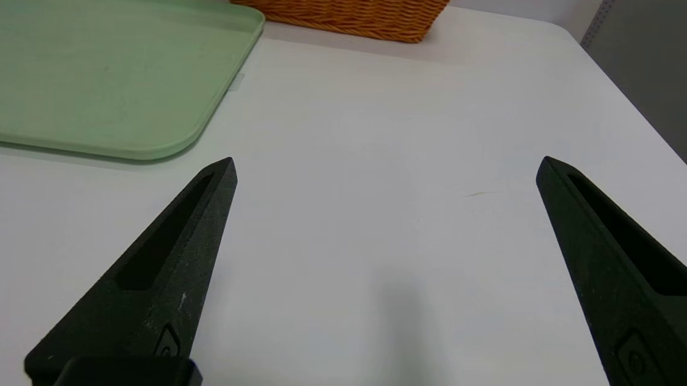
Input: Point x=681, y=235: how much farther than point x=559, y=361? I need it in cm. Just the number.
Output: 7.6
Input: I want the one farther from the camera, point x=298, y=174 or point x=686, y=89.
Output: point x=686, y=89
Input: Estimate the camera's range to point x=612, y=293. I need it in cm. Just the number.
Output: 8.0
